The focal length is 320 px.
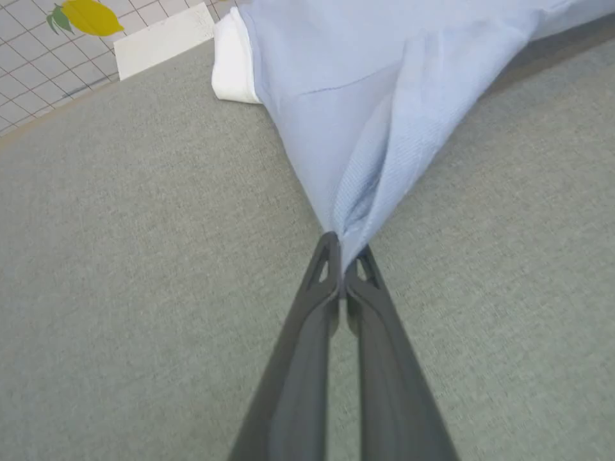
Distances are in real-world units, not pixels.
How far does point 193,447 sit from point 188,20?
0.773 meters

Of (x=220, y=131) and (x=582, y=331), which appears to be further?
(x=220, y=131)

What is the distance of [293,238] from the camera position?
7.51 inches

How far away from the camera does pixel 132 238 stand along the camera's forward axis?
218 millimetres

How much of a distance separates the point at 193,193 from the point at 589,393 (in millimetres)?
252

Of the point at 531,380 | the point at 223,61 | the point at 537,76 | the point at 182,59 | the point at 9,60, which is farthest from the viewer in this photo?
the point at 9,60

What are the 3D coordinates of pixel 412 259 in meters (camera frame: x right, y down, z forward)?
(0.059, 0.016, 0.172)

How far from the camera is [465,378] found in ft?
0.498

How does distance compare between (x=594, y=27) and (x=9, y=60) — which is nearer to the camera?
(x=594, y=27)

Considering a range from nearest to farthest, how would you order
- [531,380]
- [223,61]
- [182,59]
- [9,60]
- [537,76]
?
[531,380]
[537,76]
[223,61]
[182,59]
[9,60]

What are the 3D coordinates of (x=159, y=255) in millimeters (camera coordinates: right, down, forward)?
(-95, 16, 209)

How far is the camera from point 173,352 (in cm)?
18.7

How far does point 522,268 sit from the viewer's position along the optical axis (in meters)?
0.159

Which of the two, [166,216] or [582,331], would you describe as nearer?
[582,331]

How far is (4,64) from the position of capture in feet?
2.057

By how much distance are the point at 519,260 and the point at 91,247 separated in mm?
271

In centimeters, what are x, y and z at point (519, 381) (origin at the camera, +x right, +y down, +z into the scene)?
(10.5, 7.5, 14.7)

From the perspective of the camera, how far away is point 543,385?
14.4cm

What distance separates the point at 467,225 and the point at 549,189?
53 millimetres

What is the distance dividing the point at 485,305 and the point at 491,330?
0.013m

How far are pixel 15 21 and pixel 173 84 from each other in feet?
1.941

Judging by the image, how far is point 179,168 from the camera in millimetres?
229

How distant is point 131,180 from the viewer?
0.236 m
